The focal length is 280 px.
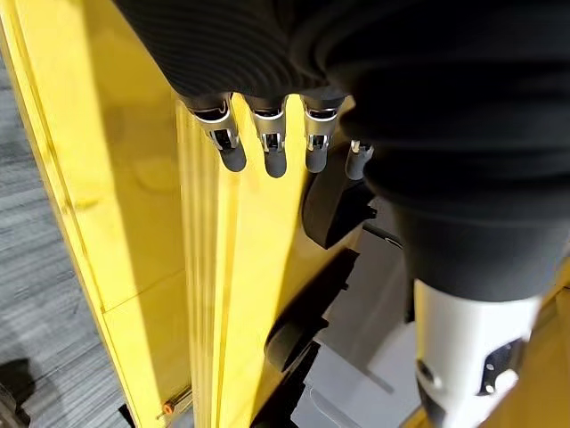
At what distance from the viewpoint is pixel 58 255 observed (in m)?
0.875

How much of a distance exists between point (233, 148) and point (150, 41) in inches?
3.32

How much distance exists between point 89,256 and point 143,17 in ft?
2.199

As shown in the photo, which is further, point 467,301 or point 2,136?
point 2,136

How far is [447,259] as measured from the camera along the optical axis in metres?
0.060

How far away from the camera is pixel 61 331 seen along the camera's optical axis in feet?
3.276

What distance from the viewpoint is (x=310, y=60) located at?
2.45 inches

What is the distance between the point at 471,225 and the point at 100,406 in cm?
181.1

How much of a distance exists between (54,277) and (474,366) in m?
1.155

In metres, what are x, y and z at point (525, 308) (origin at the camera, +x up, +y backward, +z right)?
(-0.017, -0.062, 0.052)

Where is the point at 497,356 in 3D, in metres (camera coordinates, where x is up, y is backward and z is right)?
(-0.031, -0.068, 0.050)

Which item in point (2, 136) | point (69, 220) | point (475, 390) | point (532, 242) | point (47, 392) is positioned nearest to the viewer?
point (532, 242)

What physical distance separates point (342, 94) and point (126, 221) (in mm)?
642

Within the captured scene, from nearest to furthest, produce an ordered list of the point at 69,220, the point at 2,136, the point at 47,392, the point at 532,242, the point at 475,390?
the point at 532,242, the point at 475,390, the point at 69,220, the point at 2,136, the point at 47,392

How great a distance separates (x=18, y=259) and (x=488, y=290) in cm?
109.1

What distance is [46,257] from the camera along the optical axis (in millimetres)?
845

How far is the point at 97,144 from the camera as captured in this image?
1.708 ft

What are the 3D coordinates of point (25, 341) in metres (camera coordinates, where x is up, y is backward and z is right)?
(-0.363, -0.898, -0.862)

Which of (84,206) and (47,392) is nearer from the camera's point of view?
(84,206)

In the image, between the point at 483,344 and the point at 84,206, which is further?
the point at 84,206

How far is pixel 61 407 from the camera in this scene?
1144mm

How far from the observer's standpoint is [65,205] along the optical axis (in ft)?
1.700

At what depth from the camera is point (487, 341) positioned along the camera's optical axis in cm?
6.6
